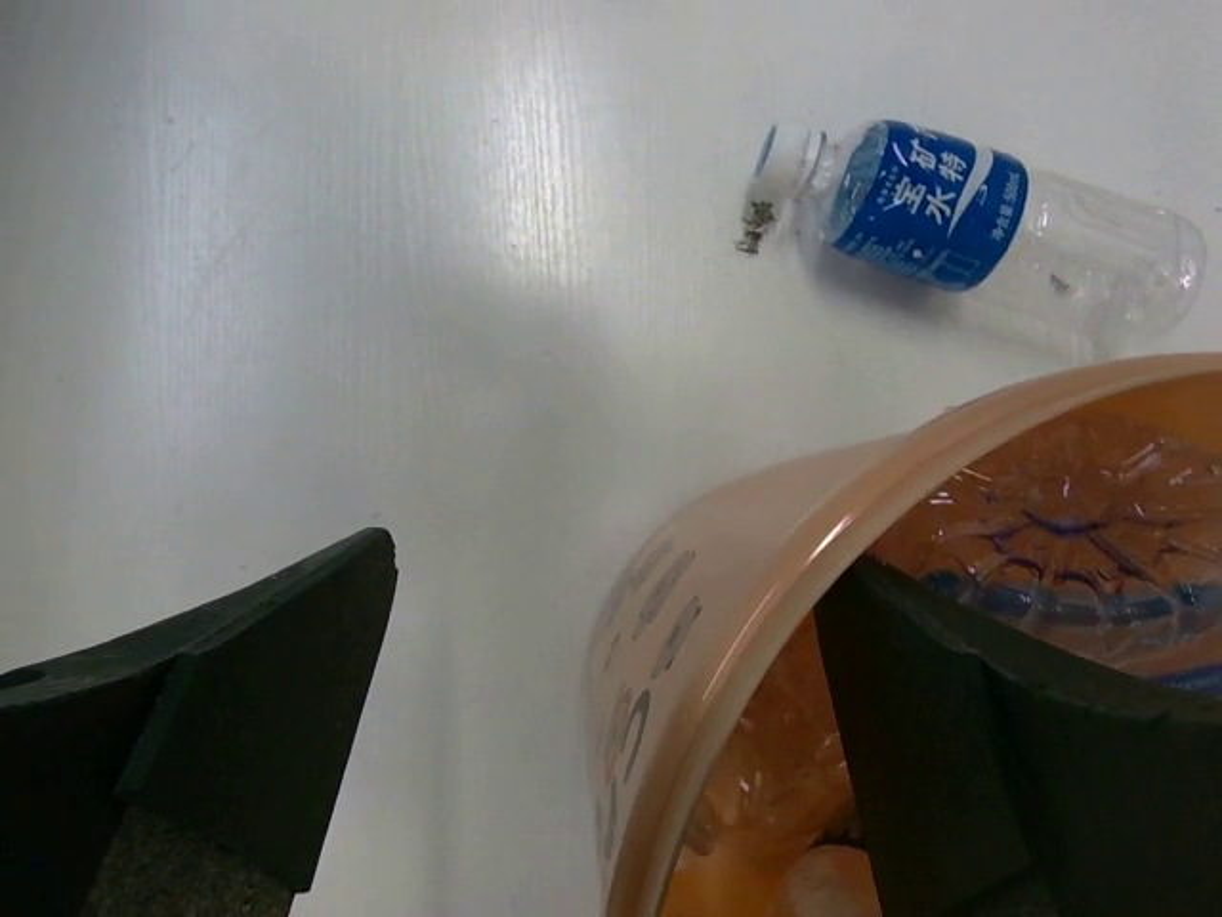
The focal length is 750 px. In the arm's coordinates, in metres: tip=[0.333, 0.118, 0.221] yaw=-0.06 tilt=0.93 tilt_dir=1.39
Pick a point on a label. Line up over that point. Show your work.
Label: pixel (940, 214)
Spot straight below the gripper: (546, 514)
Offset right in the picture: about 0.165 m
Offset up in the picture: about 0.131 m
Picture right, in the arm's axes = (cos(yaw), sin(yaw)) = (cos(-0.06), sin(-0.06)) = (0.998, -0.060)
Picture up, in the arm's axes = (-sin(yaw), cos(yaw)) = (0.060, 0.998)
Move = offset right * picture right + offset up * picture up = 0.165 * (0.998, -0.060) + 0.131 * (0.060, 0.998) = (0.173, 0.121) m
Target = tip + move = (0.333, 0.118) + (0.173, 0.121) = (0.506, 0.239) m
Distance to move = sqrt(0.173^2 + 0.121^2) = 0.211 m
Lined up already (within 0.02 m)? 0.211 >= 0.02, so no
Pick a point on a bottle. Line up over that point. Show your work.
Bottle: pixel (1089, 268)
Spot straight below the gripper: (546, 514)
Offset right in the picture: about 0.284 m
Offset up in the picture: about 0.130 m
Picture right, in the arm's axes = (cos(yaw), sin(yaw)) = (cos(-0.06), sin(-0.06)) = (0.998, -0.060)
Picture up, in the arm's axes = (-sin(yaw), cos(yaw)) = (0.060, 0.998)
Move = offset right * picture right + offset up * picture up = 0.284 * (0.998, -0.060) + 0.130 * (0.060, 0.998) = (0.291, 0.113) m
Target = tip + move = (0.333, 0.118) + (0.291, 0.113) = (0.624, 0.231) m
Distance to move = sqrt(0.291^2 + 0.113^2) = 0.312 m
Lined up already (within 0.02 m)? 0.312 >= 0.02, so no
